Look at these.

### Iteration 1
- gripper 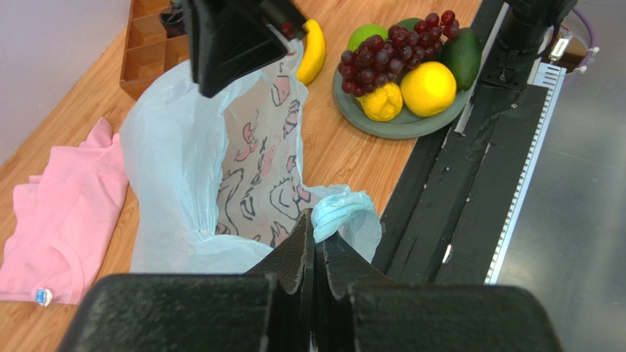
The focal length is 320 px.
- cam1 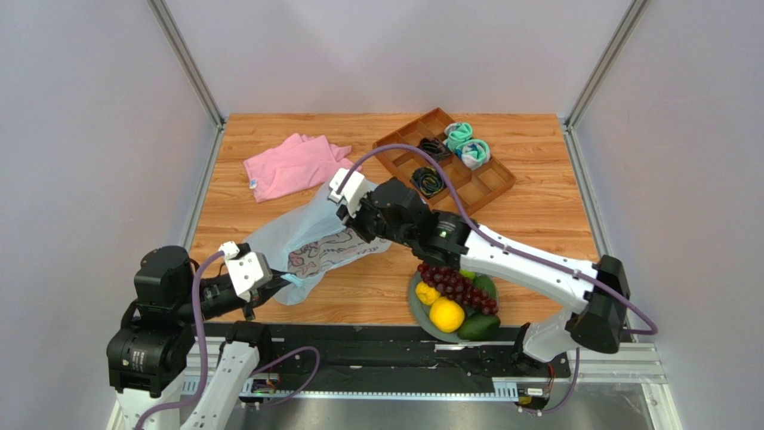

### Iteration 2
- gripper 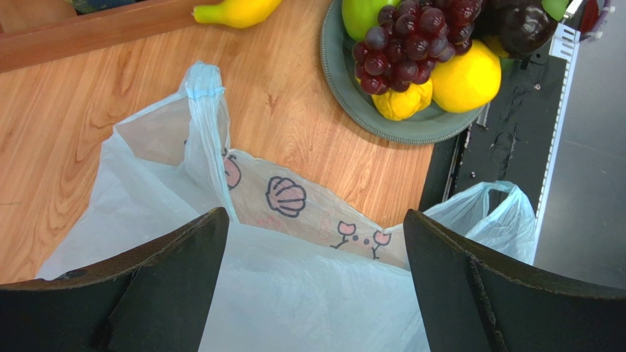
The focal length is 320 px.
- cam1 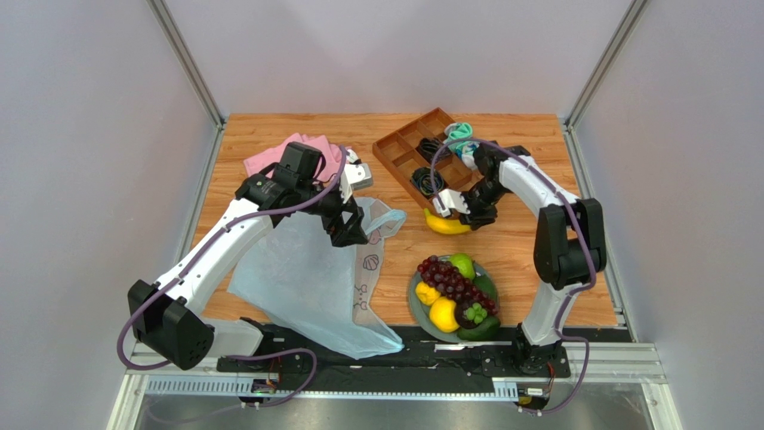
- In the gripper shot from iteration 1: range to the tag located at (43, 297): 0.469 metres.
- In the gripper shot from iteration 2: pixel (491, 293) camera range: 0.076 metres.
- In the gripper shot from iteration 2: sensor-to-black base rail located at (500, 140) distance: 0.401 metres.
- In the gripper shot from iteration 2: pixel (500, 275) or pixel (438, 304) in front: Pixel (500, 275).
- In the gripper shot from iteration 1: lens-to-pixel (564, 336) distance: 0.369 metres.
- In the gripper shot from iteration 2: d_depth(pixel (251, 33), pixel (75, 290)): 0.307 metres.
